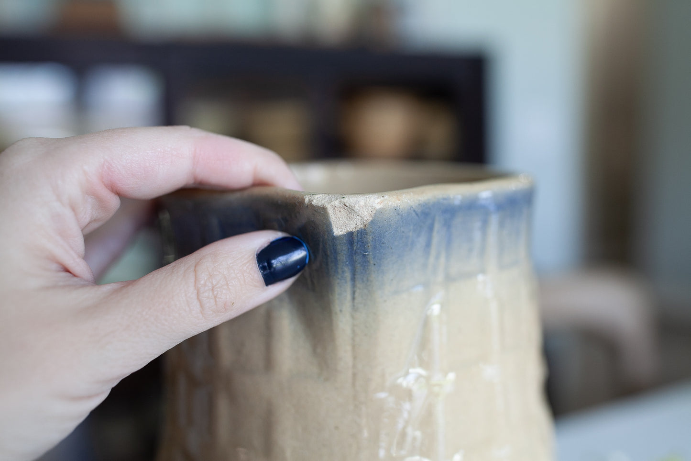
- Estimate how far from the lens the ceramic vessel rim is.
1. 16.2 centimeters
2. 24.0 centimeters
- 2
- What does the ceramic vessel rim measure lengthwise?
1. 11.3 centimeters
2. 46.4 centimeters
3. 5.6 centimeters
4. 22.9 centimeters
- 1
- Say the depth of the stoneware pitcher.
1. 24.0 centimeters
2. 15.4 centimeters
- 1
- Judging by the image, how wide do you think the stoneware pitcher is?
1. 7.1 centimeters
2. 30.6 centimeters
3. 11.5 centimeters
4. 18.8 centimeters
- 3
